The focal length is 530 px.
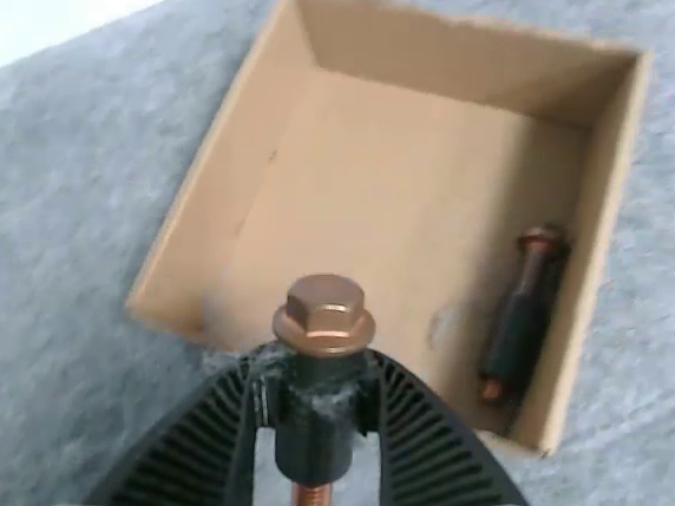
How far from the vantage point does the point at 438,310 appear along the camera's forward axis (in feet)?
0.75

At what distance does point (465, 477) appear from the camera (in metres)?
0.09

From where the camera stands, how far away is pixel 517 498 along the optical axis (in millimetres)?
80

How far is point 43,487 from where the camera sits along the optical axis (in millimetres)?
229

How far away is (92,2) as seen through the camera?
0.997 feet

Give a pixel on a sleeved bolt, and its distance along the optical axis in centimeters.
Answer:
(325, 315), 10.1 centimeters

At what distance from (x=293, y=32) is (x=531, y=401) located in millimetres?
190

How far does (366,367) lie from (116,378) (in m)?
0.17

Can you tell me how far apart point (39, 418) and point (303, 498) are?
0.18 m

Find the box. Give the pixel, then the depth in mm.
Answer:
(428,47), 239 mm

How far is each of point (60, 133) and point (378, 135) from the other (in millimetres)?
177

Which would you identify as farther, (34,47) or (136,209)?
(34,47)

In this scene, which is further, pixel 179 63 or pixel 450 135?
pixel 179 63

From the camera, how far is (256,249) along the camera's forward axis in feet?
0.83

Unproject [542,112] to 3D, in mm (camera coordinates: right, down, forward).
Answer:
(96, -66, 249)

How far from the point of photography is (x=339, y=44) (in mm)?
259

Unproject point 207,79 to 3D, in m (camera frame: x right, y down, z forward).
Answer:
(-0.072, -0.096, 0.298)

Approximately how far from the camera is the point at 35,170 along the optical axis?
0.966ft

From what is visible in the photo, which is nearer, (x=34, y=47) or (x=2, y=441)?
(x=2, y=441)
